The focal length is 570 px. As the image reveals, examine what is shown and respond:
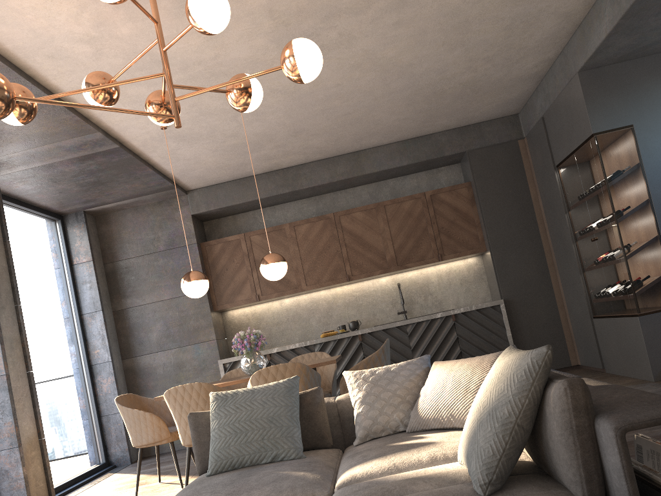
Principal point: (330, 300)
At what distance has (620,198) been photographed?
4.92 meters

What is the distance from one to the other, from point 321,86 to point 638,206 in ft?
9.58

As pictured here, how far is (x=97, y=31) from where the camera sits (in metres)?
3.47

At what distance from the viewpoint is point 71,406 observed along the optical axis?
612cm

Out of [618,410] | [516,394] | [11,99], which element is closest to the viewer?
[618,410]

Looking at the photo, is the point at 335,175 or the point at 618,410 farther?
the point at 335,175

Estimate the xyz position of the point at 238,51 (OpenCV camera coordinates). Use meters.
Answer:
(-0.65, -1.76, 4.05)

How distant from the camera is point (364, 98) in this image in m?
5.33

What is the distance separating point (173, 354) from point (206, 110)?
124 inches

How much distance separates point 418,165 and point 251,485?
5.23 m

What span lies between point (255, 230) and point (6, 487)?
158 inches

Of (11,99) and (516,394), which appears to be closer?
(516,394)

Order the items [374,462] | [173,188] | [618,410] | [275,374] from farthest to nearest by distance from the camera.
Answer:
[173,188] > [275,374] > [374,462] > [618,410]

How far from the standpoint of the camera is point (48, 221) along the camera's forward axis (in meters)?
6.45

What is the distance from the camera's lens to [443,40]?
4.52m

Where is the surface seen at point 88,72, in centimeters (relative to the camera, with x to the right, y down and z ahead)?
(-166, -156, 390)

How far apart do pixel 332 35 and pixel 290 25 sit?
1.23ft

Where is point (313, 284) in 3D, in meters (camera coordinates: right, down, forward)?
(-0.21, -0.19, 6.95)

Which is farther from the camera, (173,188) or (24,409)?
(173,188)

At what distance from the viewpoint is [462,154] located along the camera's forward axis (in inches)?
269

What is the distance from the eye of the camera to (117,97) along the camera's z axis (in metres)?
3.06

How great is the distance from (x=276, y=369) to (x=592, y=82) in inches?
146

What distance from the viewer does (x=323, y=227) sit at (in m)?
6.97
